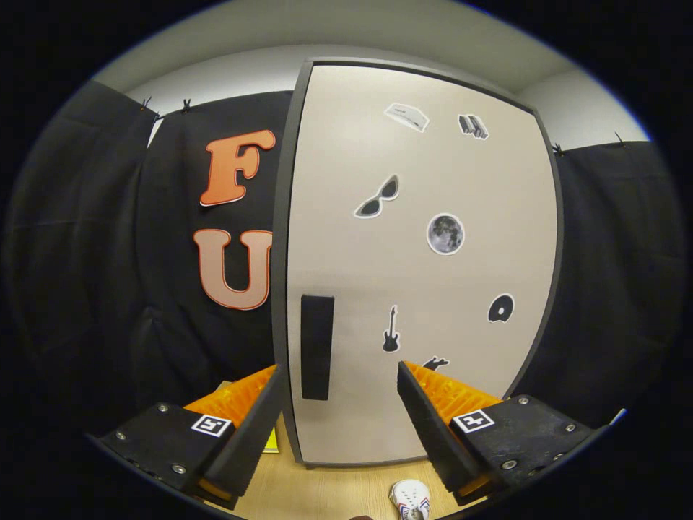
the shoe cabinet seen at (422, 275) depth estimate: 23.2 cm
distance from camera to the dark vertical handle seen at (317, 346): 22.8 cm
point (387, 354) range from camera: 24.2 cm
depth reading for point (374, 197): 22.3 cm
